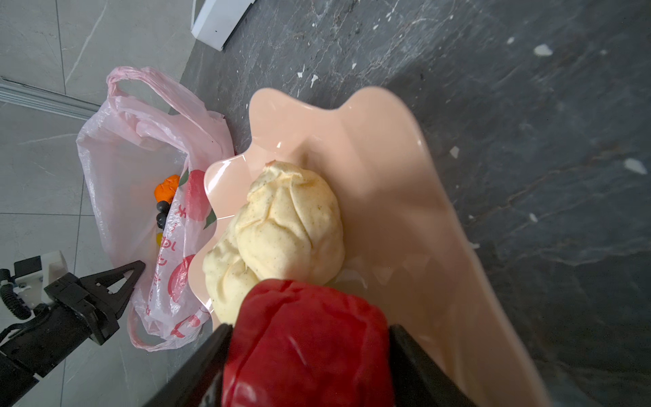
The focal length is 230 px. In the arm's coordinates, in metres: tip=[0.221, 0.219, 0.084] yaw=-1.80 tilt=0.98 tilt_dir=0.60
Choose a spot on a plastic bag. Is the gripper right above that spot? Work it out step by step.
Plastic bag: pixel (139, 144)
Going straight down, the gripper lands at: (397, 298)
Offset right in the image ≈ -0.348 m
Offset up in the image ≈ 0.166 m
Image right, in the arm's axes = (cos(yaw), sin(yaw)) = (cos(-1.80), sin(-1.80)) = (-0.227, -0.974)
Image up, in the arm's axes = (-sin(yaw), cos(yaw)) = (0.974, -0.227)
Move = offset right · image right + offset up · image up = -0.348 · (-0.227, -0.974) + 0.166 · (0.974, -0.227) = (0.241, 0.301) m
Goal = tip + move = (0.221, 0.219) + (0.241, 0.301) = (0.462, 0.520) m
Distance to move = √(0.241² + 0.301²) = 0.386 m
Lined up (within 0.02 m)? 0.386 ≥ 0.02, so no
